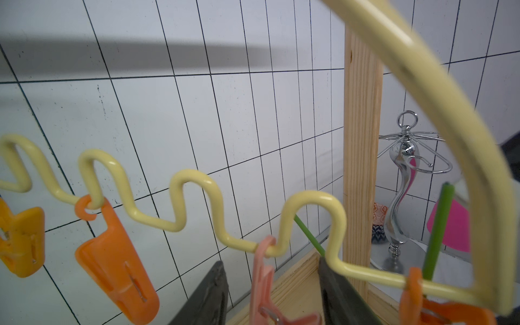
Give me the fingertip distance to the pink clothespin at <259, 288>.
1.1 cm.
